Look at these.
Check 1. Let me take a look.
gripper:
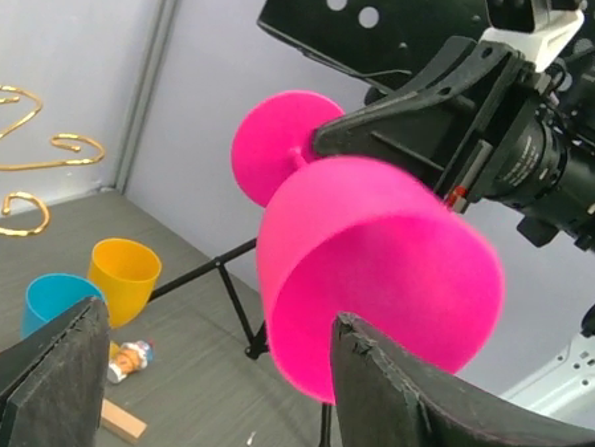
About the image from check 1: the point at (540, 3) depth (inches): 14
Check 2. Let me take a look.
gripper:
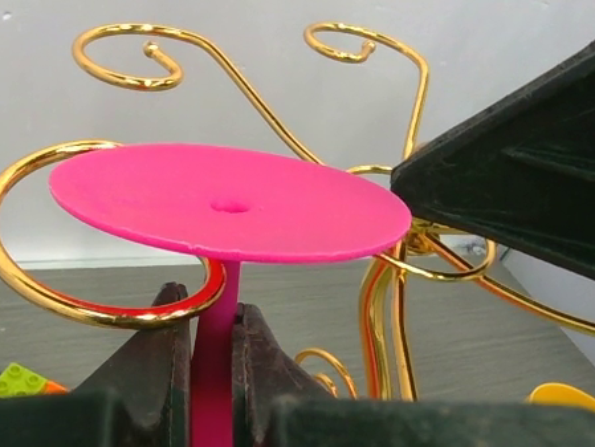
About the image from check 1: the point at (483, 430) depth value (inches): 3
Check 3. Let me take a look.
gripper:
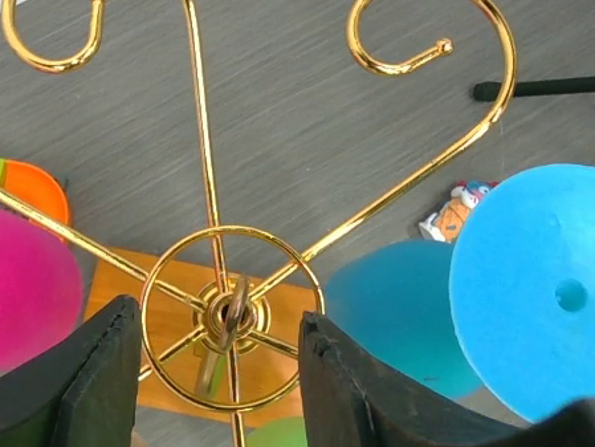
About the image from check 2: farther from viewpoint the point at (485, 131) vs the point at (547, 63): point at (547, 63)
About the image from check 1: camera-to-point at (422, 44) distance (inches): 28
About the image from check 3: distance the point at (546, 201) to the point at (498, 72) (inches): 18
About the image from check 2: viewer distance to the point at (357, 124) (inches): 25
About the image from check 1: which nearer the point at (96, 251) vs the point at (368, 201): point at (368, 201)
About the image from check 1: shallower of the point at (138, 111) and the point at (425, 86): point at (425, 86)
